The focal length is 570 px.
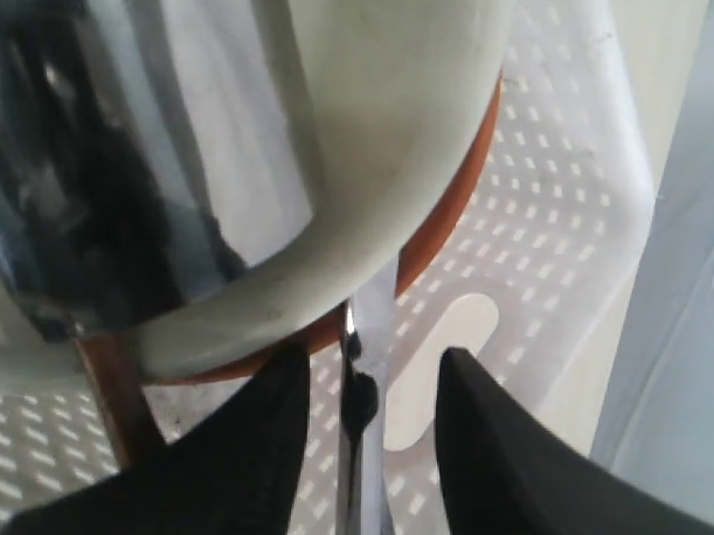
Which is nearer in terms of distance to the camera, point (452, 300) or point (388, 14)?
point (388, 14)

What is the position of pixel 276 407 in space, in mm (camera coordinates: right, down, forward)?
(-12, 21, 89)

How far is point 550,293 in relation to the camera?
171mm

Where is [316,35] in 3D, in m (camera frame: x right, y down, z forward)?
(-0.009, -0.050, 0.123)

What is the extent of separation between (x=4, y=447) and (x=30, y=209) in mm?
57

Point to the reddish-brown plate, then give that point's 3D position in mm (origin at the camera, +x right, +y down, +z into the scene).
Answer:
(461,208), at (30, -17, 163)

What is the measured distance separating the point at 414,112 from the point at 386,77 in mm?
11

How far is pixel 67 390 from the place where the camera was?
0.321 ft

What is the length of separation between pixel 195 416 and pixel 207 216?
137mm

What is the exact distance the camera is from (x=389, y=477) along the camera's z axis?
16.4cm

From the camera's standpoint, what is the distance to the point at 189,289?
0.259ft

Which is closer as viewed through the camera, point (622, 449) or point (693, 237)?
point (693, 237)

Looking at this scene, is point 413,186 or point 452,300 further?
point 452,300

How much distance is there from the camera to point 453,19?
10.0 cm

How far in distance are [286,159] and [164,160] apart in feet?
0.06

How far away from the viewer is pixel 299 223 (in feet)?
0.29

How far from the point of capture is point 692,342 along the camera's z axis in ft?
2.02

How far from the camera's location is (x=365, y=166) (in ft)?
0.38
